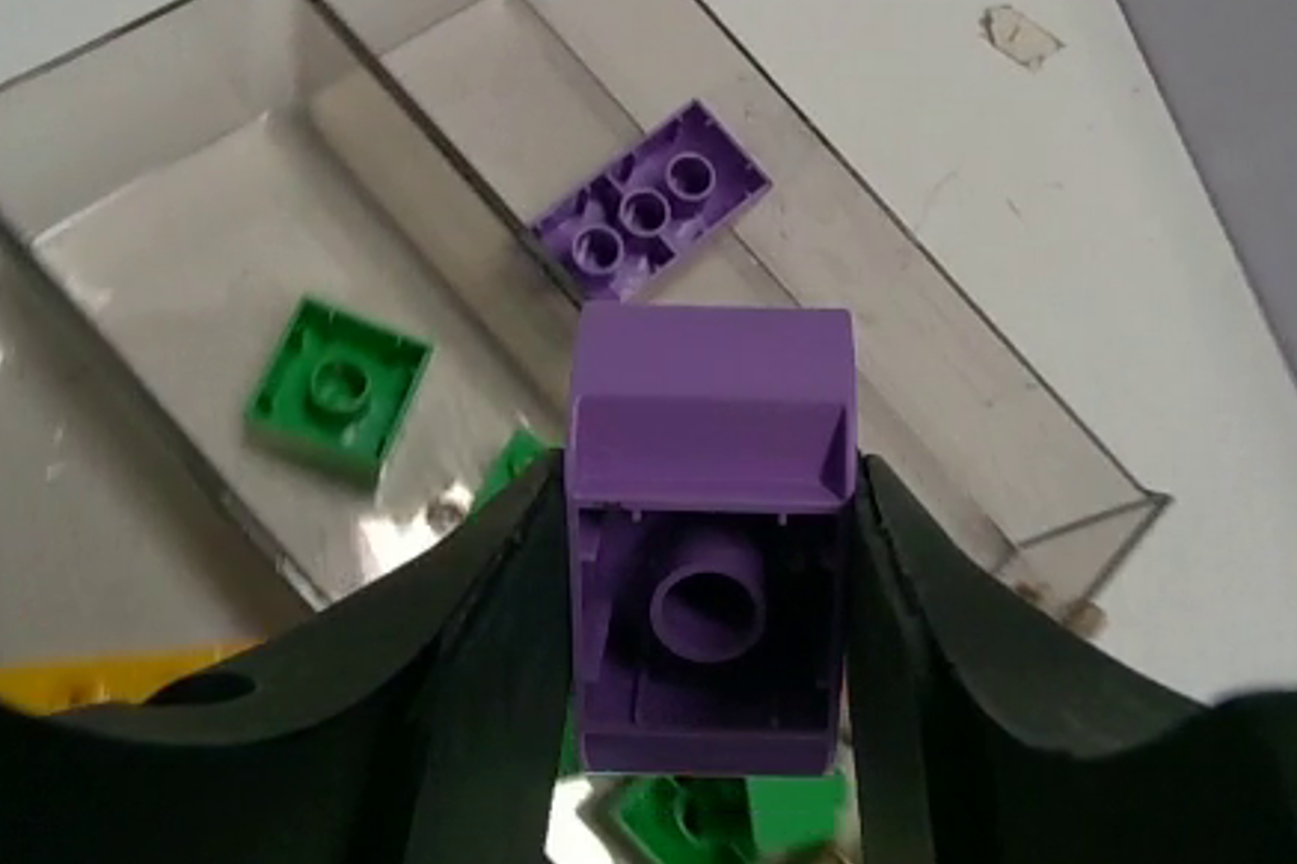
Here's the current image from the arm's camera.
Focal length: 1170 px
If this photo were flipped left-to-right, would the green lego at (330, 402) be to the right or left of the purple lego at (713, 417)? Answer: right
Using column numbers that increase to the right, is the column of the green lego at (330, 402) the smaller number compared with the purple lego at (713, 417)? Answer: yes
